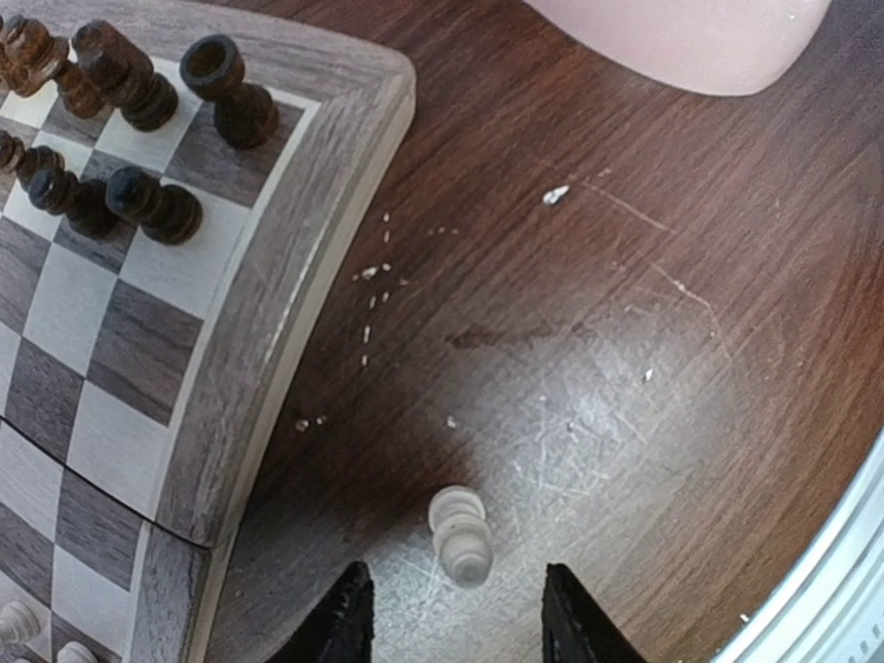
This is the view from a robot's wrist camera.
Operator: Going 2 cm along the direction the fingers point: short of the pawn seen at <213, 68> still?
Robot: yes
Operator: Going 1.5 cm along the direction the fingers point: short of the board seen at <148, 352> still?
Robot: yes
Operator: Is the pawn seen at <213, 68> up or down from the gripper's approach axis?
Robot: For pointing at the pawn seen at <213, 68>, the required vertical shift in the gripper's own frame is up.
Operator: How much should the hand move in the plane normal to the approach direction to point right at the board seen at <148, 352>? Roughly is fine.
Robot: To line the gripper up with the board seen at <148, 352> in its own frame, it should move 8 cm left and 4 cm up.
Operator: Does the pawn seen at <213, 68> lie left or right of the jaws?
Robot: In this image, the pawn seen at <213, 68> sits on the gripper's left.
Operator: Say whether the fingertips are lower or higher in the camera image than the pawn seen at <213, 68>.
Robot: In the camera image, the fingertips appear lower than the pawn seen at <213, 68>.
